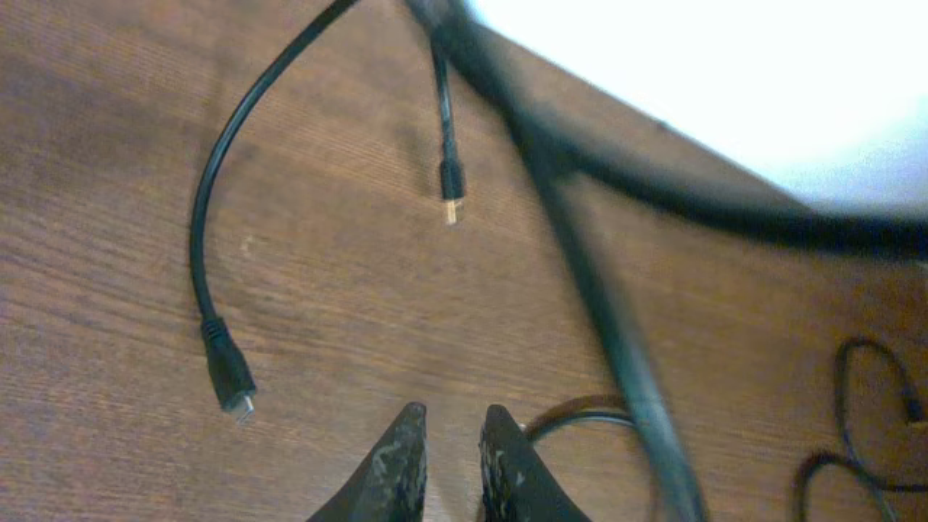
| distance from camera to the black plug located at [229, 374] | 20.7 cm. |
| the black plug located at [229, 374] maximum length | 4.7 cm. |
